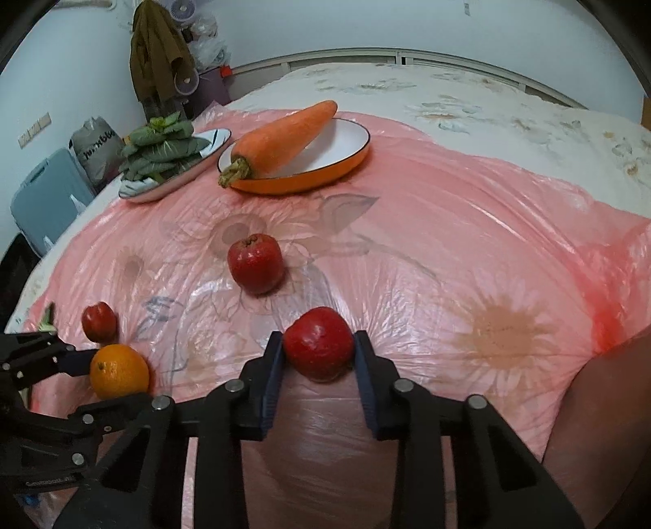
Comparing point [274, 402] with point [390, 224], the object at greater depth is point [390, 224].
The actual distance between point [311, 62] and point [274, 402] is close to 76.2 inches.
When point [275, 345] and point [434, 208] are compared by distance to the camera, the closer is point [275, 345].
